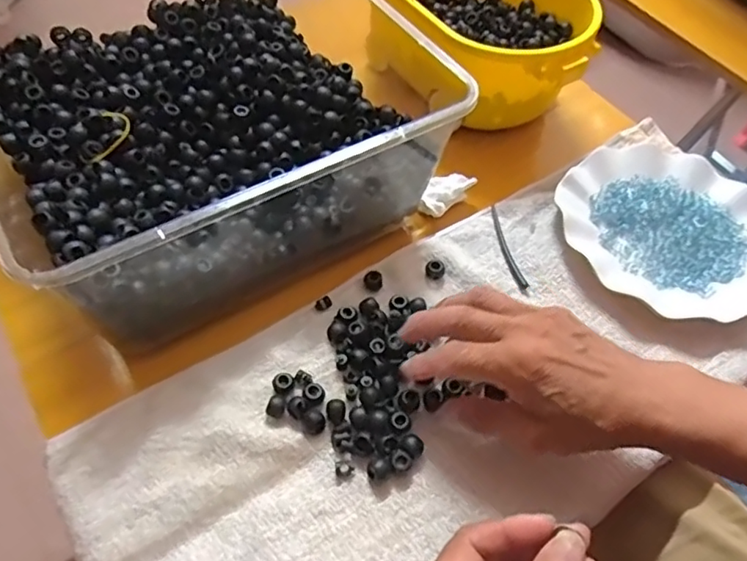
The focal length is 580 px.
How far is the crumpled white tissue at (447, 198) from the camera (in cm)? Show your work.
Opposite edges: (459, 174), (426, 215)
True span ≈ 4.6 cm
Span in the image = √((459 − 426)² + (215 − 174)²) = 53 px
Depth = focal length × true span ÷ span in the image = 580 × 4.6 ÷ 53 = 50.3 cm
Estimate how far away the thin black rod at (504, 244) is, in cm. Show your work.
Opposite edges: (491, 209), (526, 292)
True span ≈ 7.7 cm
Span in the image = √((526 − 491)² + (292 − 209)²) = 90 px
Depth = focal length × true span ÷ span in the image = 580 × 7.7 ÷ 90 = 49.6 cm
